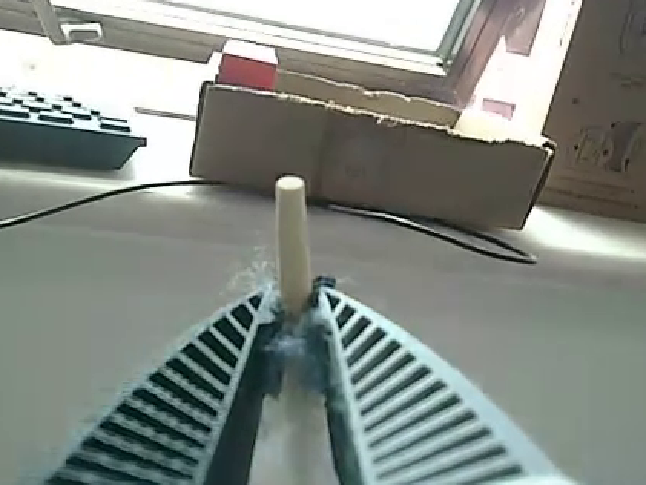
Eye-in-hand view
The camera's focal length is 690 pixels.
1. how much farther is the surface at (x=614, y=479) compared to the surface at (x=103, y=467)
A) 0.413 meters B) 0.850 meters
A
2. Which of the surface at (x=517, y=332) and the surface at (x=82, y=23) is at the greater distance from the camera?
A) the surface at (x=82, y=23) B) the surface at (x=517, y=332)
A
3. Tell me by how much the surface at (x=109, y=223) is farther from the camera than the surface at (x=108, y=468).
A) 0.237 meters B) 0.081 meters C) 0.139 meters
A
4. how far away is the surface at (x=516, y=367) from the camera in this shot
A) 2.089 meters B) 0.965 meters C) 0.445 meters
C
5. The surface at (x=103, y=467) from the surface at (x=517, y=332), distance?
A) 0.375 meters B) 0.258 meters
A
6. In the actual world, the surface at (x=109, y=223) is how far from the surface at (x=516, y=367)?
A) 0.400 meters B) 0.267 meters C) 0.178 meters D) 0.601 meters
B
